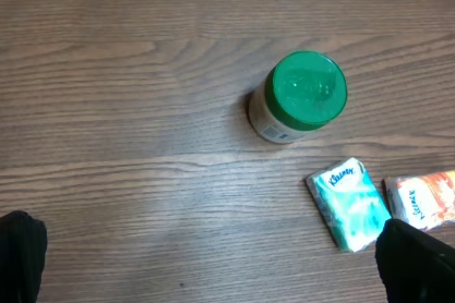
How far must the jaws travel forward to reach the level of the teal packet?
=> about 7.2 in
Going 4 in along the direction the fingers point: short of the orange tissue pack still? Yes or no?
=> yes
Compute the lateral displacement of the teal packet from the center of the fingertips.
=> 5.1 in right
